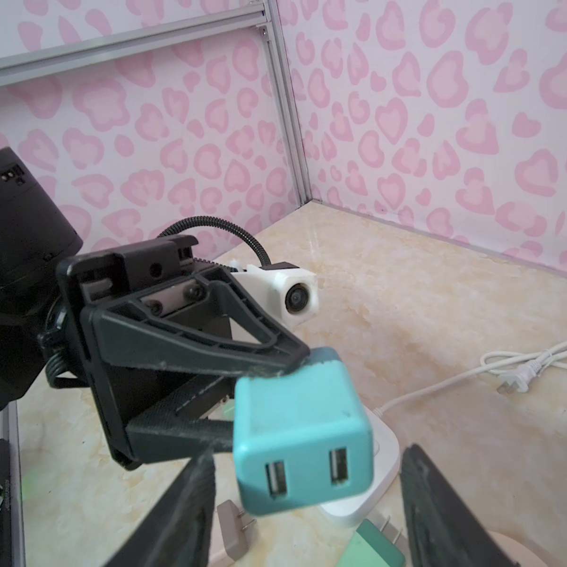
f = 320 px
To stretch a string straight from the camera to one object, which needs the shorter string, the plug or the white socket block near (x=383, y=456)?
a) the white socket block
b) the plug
b)
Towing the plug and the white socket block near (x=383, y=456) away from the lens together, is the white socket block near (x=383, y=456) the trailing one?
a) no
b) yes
a)
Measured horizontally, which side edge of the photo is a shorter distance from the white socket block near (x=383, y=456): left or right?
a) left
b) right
b)
